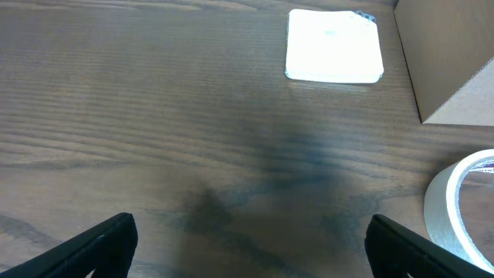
Turning the photo upside down by flipping it top to bottom, on which side would the box located at (444,26) appear, left or right?
1: left
2: right
Answer: 2: right
Which border of the image, right or left, is farther from the box located at (444,26)?
1: right
2: left
Answer: 2: left
